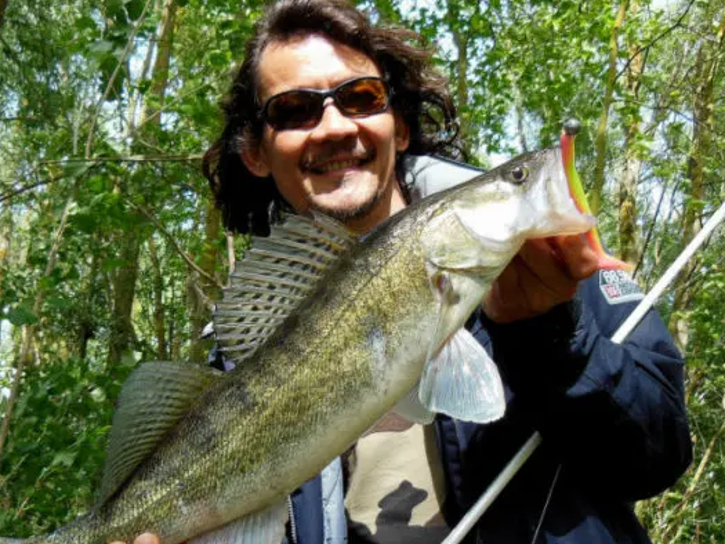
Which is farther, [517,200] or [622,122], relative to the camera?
[622,122]

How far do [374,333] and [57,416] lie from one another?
15.4 feet

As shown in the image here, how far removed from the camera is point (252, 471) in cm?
148

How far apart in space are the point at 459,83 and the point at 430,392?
476 inches

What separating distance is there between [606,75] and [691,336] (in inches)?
204

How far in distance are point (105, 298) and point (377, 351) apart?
32.8 feet

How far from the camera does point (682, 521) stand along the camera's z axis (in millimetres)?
7141

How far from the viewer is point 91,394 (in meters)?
6.13

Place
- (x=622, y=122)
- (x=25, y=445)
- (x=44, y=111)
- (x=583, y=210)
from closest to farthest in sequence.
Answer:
(x=583, y=210)
(x=25, y=445)
(x=44, y=111)
(x=622, y=122)

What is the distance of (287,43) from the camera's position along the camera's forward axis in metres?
2.67

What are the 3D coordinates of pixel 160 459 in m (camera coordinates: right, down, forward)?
(-0.40, 0.37, 1.54)

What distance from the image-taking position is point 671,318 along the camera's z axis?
9381 mm

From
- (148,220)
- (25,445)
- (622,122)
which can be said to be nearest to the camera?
(25,445)

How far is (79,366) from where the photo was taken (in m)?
6.11

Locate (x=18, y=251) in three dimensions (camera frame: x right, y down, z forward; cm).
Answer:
(-562, -33, 1282)

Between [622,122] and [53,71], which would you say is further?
[622,122]

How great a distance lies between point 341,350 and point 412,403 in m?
0.17

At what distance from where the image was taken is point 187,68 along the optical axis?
12.2 meters

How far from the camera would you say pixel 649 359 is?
1.86 metres

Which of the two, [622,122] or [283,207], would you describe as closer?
[283,207]

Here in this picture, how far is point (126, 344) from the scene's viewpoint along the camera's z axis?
33.6ft

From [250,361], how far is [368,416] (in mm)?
259

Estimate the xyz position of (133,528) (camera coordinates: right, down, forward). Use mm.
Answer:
(-454, 508, 1542)
